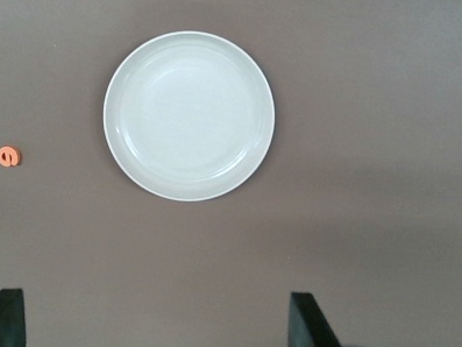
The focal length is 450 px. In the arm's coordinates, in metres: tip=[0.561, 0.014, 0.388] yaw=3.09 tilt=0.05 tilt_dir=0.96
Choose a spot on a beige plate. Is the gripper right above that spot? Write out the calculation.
Beige plate: pixel (190, 115)
Spot straight below the gripper: (186, 136)
Error right in the image ≈ 0.005 m
Error up in the image ≈ 0.025 m
Image right, in the arm's axes = (cos(yaw), sin(yaw)) = (cos(3.09), sin(3.09)) = (-0.999, 0.052)
Image up, in the arm's axes = (-sin(yaw), cos(yaw)) = (-0.052, -0.999)
Move = error right × image right + error up × image up = 0.005 × (-0.999, 0.052) + 0.025 × (-0.052, -0.999) = (-0.006, -0.025) m
Goal = tip + move = (0.561, 0.014) + (-0.006, -0.025) = (0.555, -0.011) m
Distance to move = √((-0.006)² + (-0.025)²) = 0.026 m
Lined up (within 0.02 m)? 0.026 ≥ 0.02, so no
